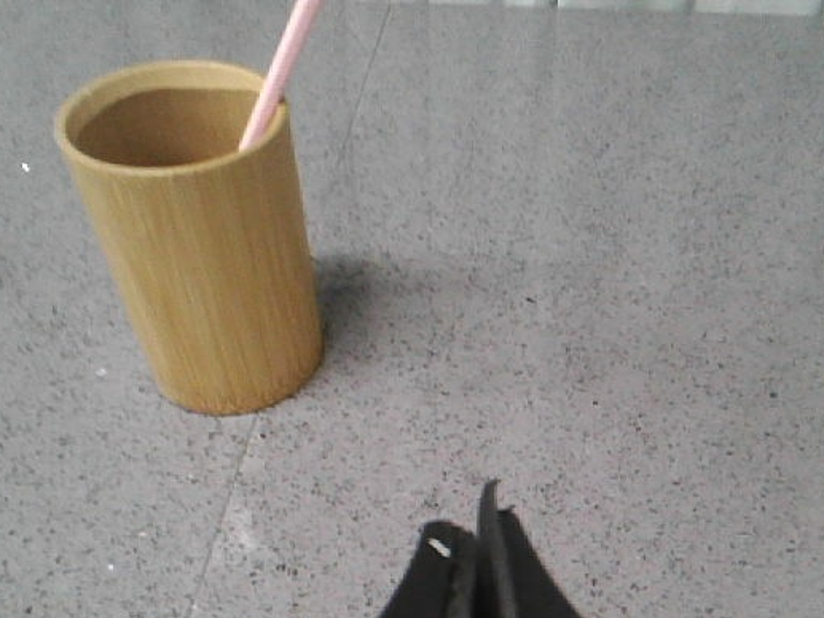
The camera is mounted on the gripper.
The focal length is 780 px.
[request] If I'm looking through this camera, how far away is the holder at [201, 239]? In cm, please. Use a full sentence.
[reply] The holder at [201, 239] sits 29cm from the camera.
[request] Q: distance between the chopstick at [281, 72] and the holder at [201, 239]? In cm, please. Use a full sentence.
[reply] distance from the chopstick at [281, 72] to the holder at [201, 239] is roughly 7cm
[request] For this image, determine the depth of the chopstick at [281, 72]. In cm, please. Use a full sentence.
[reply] The z-distance from the camera to the chopstick at [281, 72] is 29cm.
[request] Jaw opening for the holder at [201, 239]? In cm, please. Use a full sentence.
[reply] From the image, the width of the holder at [201, 239] is estimated at 8cm.
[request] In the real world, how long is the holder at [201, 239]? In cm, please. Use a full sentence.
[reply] End to end, the holder at [201, 239] spans about 15cm.
